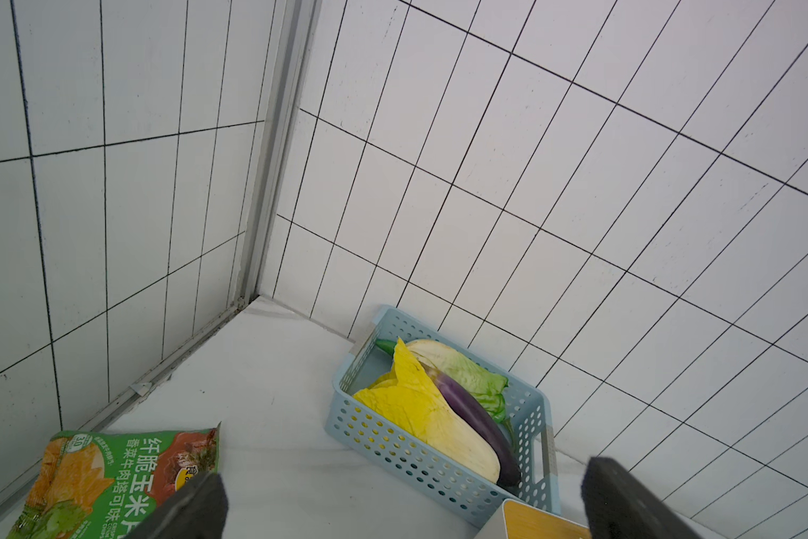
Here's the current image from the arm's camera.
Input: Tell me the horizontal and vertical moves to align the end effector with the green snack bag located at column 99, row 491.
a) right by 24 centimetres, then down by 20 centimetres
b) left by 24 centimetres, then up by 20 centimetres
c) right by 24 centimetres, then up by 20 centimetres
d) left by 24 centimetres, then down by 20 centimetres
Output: d
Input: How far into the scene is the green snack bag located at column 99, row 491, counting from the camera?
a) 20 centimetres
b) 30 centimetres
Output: b
